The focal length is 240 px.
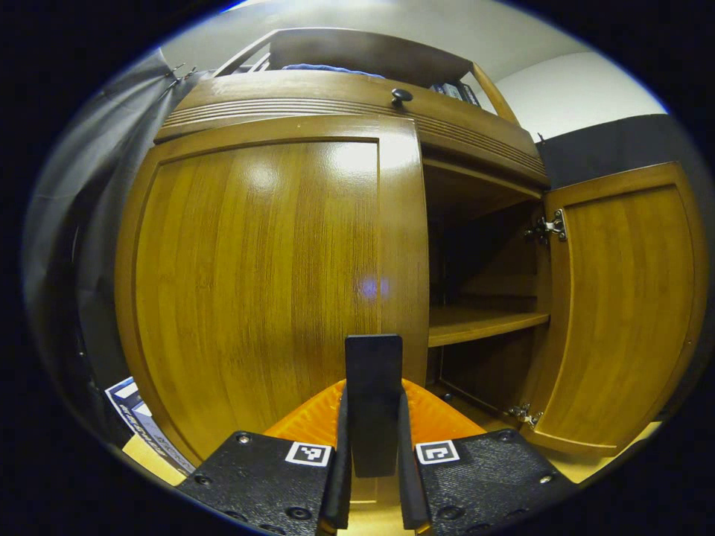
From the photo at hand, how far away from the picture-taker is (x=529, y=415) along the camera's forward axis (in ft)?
0.814

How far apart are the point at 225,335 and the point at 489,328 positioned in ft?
0.835

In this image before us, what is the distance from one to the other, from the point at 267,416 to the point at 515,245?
42.2cm

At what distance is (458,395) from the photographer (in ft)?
1.555

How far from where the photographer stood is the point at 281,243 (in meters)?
0.156

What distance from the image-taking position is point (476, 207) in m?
0.361

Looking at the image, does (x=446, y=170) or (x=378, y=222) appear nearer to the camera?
(x=378, y=222)

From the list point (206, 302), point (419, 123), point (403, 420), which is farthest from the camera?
point (419, 123)

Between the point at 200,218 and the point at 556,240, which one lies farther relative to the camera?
the point at 556,240

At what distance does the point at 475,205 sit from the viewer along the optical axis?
34.9 cm

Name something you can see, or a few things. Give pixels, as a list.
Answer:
- square markers (309, 452)
- printed sheet (138, 419)

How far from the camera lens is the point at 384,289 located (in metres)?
0.147

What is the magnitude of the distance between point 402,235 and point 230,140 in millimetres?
166

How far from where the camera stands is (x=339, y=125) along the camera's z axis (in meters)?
0.166

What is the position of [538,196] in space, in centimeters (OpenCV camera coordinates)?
(26.7, -12.4, 26.3)

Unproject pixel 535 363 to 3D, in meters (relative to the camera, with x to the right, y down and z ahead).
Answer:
(0.279, 0.172, 0.269)

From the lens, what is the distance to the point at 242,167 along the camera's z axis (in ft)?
0.505

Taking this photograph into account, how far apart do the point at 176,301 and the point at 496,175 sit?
0.365 meters
